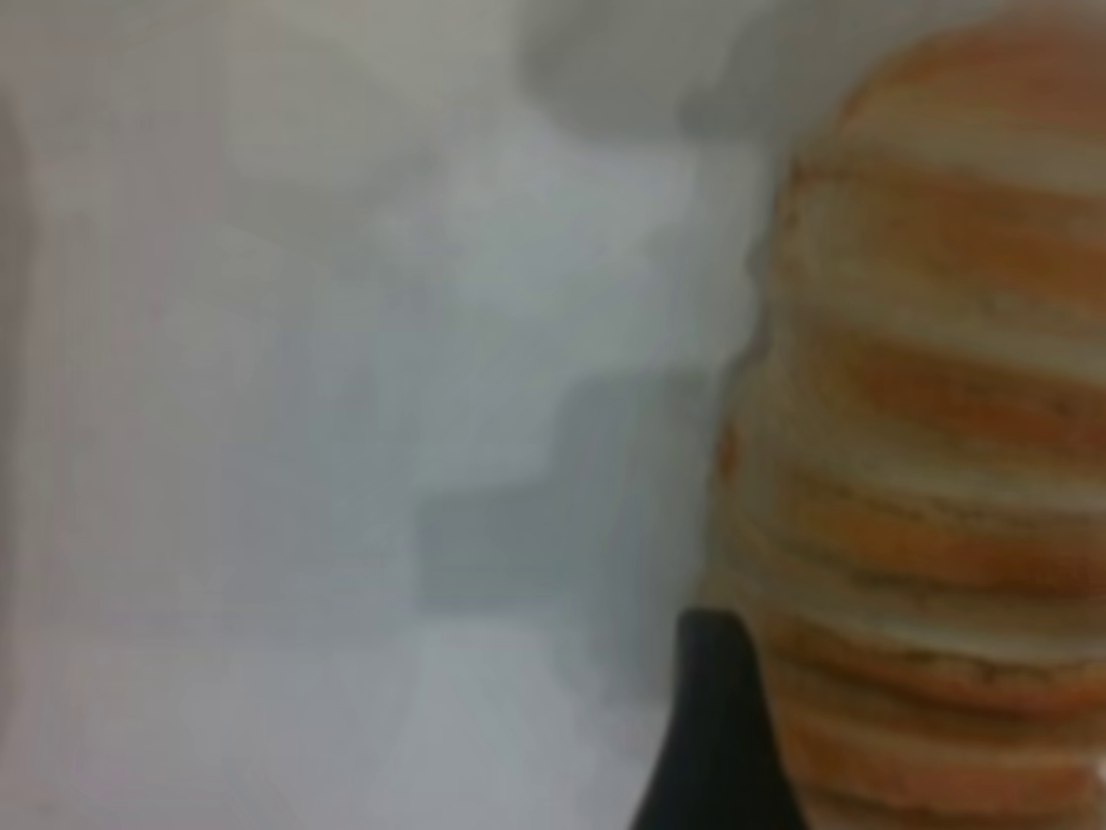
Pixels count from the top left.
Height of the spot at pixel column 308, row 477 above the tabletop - 0 cm
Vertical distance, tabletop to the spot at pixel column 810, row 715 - 4 cm
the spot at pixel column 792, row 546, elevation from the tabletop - 3 cm
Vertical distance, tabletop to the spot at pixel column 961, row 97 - 3 cm
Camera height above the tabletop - 16 cm
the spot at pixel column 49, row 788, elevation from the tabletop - 0 cm
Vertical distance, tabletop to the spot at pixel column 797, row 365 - 3 cm
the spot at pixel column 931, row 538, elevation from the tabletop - 4 cm
